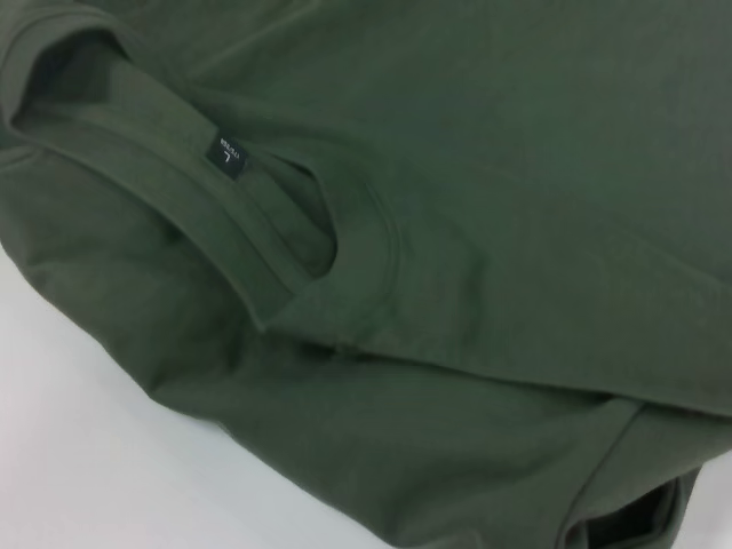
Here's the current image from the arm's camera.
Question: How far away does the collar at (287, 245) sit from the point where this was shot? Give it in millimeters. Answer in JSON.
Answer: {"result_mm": 282}

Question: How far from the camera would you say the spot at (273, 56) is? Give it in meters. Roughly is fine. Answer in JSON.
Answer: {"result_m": 0.36}

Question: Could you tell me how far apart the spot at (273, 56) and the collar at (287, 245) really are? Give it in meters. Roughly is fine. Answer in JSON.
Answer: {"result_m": 0.13}

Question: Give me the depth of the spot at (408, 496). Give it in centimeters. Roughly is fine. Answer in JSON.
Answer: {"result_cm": 22}

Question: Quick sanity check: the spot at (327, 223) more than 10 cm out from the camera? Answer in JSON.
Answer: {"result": true}

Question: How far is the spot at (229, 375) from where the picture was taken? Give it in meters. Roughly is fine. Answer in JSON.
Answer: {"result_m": 0.26}

